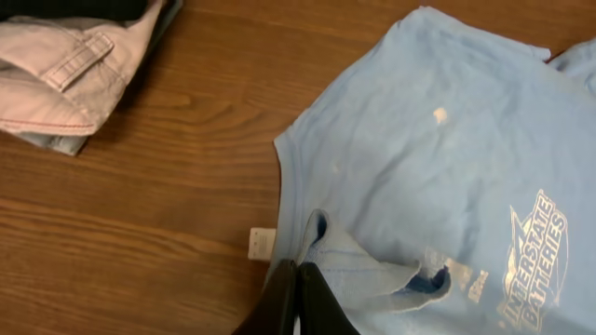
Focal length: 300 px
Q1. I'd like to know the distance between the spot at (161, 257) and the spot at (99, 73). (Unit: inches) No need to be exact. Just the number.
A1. 6

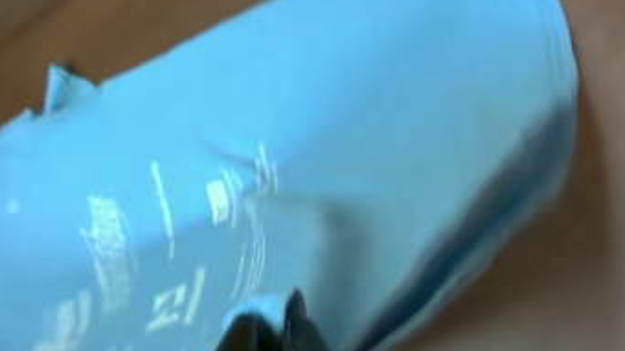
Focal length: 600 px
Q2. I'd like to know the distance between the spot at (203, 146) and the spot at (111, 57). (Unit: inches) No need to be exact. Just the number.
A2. 7

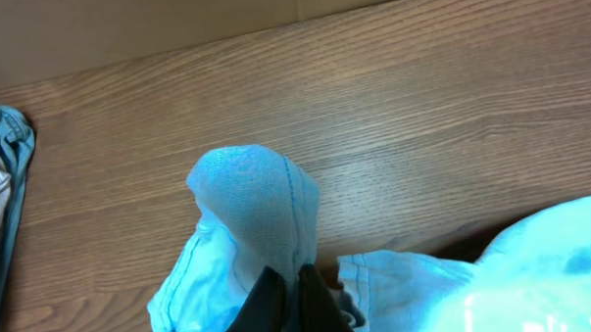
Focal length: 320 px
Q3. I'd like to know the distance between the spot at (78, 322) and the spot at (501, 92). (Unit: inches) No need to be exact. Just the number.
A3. 20

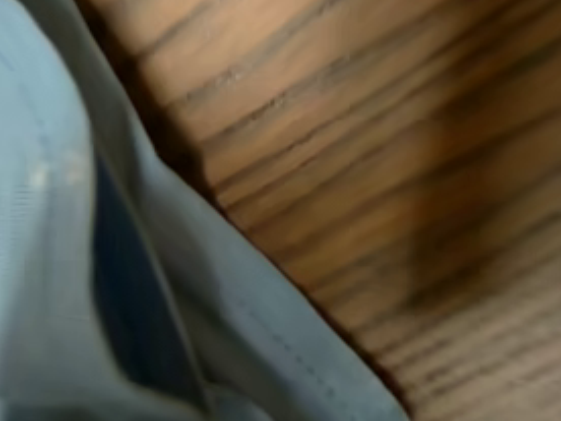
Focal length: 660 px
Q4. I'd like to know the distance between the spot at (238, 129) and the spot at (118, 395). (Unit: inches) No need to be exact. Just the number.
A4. 2

